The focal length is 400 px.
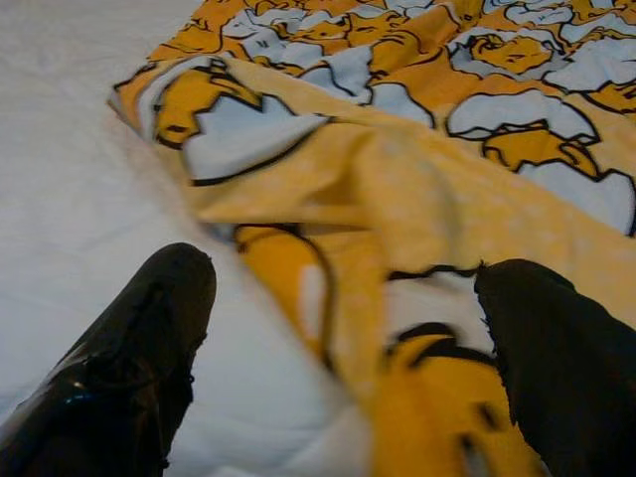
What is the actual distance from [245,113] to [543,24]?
0.553 m

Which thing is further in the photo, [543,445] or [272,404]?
[272,404]

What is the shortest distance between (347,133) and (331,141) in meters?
0.013

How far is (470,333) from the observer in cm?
18.8

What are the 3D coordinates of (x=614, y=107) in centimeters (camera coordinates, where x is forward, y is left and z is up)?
(41.3, -30.8, 13.0)

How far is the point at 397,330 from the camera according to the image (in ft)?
0.673

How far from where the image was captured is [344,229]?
0.908 ft

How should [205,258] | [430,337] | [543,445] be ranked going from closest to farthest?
[543,445] < [205,258] < [430,337]

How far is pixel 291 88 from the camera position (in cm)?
39.6

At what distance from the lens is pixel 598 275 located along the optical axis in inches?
10.08

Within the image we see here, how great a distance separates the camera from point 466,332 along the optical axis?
0.620ft

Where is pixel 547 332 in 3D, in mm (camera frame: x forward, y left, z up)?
(76, -44, -19)

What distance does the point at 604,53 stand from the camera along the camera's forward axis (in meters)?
0.521

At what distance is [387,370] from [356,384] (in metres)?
0.026

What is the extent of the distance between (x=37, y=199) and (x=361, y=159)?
12.69 inches

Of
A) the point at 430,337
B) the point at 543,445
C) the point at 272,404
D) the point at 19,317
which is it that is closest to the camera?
the point at 543,445

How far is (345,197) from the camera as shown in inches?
10.61

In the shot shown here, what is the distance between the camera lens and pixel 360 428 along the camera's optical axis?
22.6 centimetres

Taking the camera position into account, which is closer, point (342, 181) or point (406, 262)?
point (406, 262)

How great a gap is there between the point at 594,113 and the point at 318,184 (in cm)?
32.0

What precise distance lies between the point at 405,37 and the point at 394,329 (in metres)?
0.479

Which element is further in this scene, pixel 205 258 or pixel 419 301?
pixel 419 301

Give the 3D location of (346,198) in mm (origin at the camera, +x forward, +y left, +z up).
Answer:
(269, -20, 24)
